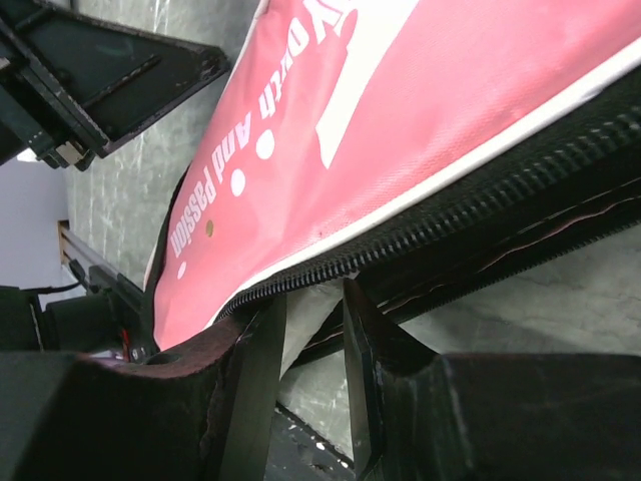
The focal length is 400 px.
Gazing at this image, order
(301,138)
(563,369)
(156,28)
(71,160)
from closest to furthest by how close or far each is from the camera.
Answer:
1. (563,369)
2. (301,138)
3. (71,160)
4. (156,28)

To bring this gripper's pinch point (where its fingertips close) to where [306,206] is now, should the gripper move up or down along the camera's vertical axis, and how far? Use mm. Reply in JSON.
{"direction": "up", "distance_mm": 29}

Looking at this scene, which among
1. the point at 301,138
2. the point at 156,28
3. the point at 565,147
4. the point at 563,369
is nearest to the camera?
the point at 563,369

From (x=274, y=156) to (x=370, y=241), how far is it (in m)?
0.07

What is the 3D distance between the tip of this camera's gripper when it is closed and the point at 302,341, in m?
0.03

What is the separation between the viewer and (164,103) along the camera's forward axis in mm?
208

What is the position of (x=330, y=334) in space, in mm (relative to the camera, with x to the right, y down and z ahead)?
(1, 46, 188)

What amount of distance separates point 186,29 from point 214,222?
15.9 cm

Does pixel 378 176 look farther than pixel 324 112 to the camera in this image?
No

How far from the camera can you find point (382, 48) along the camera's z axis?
0.11 metres

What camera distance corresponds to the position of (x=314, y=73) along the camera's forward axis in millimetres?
137

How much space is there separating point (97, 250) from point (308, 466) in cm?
40.7

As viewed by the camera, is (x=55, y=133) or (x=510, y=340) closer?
(x=510, y=340)

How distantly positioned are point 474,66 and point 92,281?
510 mm

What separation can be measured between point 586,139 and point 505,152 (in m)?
0.01

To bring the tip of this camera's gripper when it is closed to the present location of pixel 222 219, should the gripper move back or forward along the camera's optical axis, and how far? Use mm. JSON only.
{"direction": "forward", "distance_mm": 31}

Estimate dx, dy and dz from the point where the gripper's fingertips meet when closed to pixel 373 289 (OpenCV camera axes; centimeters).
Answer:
(2.3, 0.2, 1.0)

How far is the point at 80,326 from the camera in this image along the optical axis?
37.8 cm

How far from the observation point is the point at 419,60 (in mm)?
104

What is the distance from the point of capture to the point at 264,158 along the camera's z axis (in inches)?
6.23

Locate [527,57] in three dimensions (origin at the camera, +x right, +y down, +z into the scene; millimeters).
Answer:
(43, -39, 85)

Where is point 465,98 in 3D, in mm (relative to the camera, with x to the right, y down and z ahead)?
(33, -33, 93)

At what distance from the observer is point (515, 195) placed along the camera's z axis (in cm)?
7.5

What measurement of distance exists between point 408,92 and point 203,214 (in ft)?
0.41

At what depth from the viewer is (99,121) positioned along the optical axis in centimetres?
19.5

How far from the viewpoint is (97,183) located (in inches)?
17.94

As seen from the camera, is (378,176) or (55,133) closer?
(378,176)
